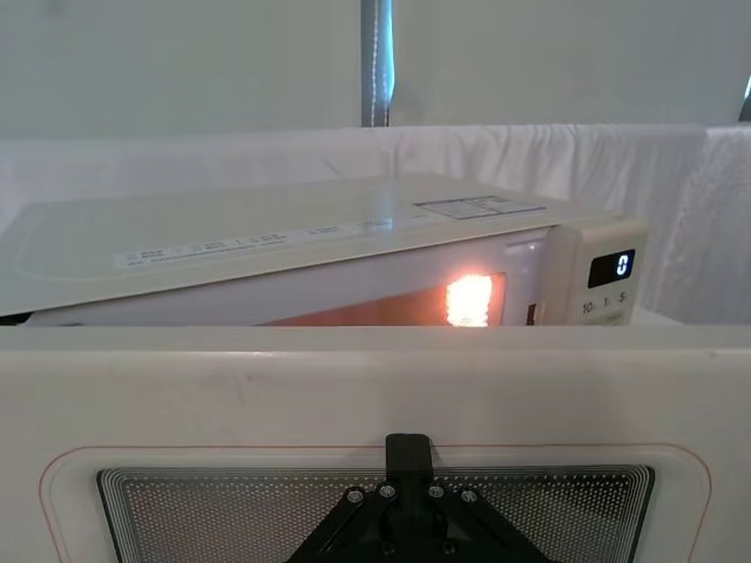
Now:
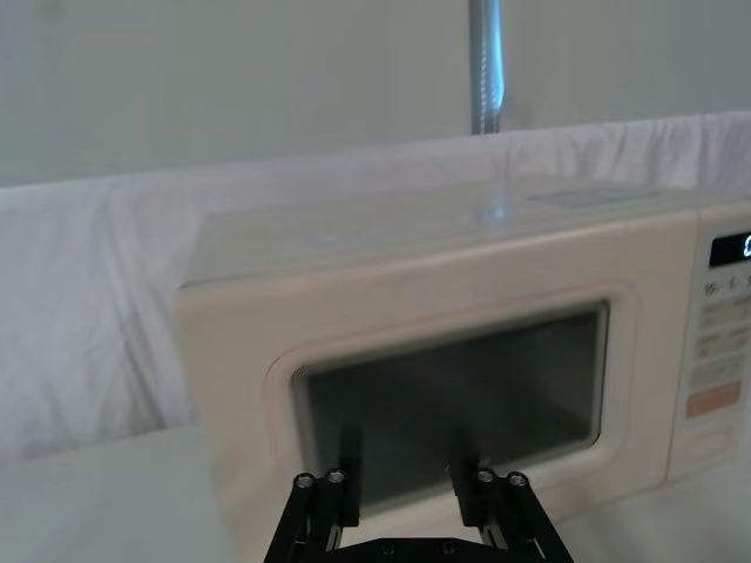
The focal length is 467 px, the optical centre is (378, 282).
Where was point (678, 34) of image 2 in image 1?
[556, 44]
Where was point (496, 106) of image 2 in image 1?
[387, 97]
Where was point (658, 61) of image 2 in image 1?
[538, 68]
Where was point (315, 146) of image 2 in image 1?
[185, 124]
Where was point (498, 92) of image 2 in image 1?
[389, 83]
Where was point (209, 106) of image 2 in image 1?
[46, 64]
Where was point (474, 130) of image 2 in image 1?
[363, 120]
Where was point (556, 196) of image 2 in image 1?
[443, 203]
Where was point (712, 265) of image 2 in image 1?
[590, 286]
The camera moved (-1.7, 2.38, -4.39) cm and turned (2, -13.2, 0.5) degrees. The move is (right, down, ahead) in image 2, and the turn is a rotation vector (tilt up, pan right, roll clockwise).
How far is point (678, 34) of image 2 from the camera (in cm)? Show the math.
In image 1: (556, 44)
Lens distortion: small
With the camera's turn undone = (556, 44) rotated by (-2, 13.2, -0.5) degrees = (686, 34)
Parallax in x = 686 − 678 = 8 px, too small to triangulate
Estimated depth ≈ 95.8 cm
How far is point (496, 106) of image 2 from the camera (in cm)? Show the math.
In image 1: (387, 97)
Lens distortion: small
With the camera's turn undone = (387, 97) rotated by (-2, 13.2, -0.5) degrees = (495, 110)
Parallax in y = 110 − 106 = 4 px, too small to triangulate
Estimated depth ≈ 89.2 cm
